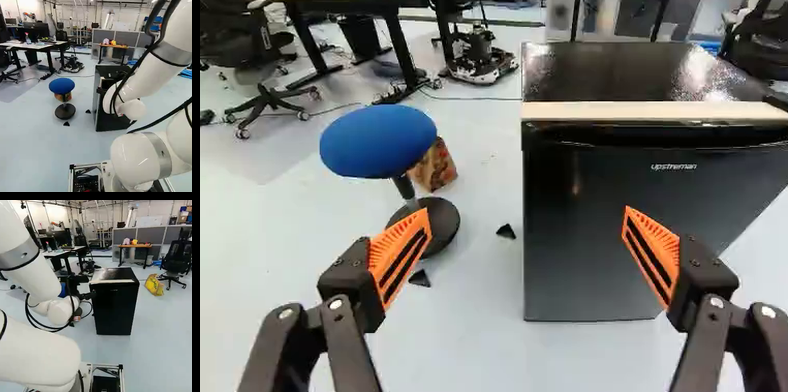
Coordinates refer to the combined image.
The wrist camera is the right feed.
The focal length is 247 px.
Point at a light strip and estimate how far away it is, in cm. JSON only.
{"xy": [659, 109], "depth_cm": 37.7}
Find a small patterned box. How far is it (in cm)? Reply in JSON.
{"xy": [433, 167], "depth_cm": 119.9}
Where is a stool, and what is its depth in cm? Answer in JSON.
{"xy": [376, 142], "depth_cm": 64.1}
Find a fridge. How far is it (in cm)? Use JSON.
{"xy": [581, 233], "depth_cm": 49.0}
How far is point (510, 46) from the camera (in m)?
3.16
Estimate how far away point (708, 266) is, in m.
0.12
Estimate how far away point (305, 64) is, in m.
2.77
